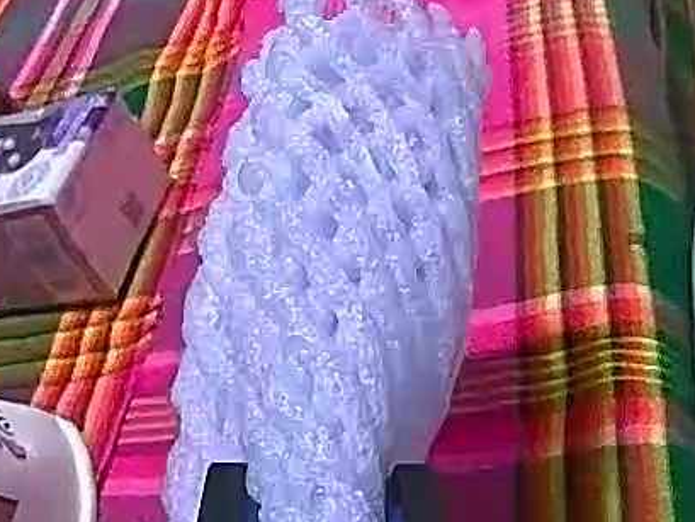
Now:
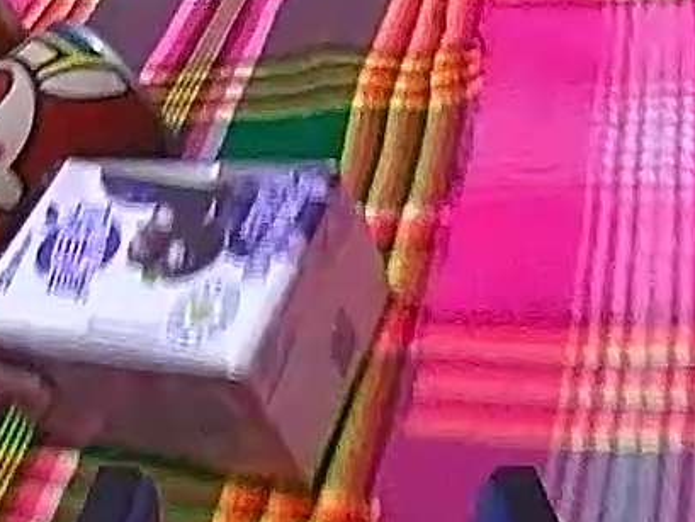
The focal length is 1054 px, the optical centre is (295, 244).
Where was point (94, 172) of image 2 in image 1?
out of view
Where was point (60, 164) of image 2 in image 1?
out of view
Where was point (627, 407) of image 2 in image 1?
hidden
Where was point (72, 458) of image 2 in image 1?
out of view
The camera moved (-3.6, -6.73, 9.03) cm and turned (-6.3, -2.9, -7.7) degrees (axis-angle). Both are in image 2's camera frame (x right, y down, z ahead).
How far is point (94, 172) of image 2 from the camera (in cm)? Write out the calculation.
In image 1: out of view, so can't triangulate
Estimated depth ~ 22.4 cm
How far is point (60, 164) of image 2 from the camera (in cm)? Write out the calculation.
In image 1: out of view, so can't triangulate
Estimated depth ~ 23.2 cm
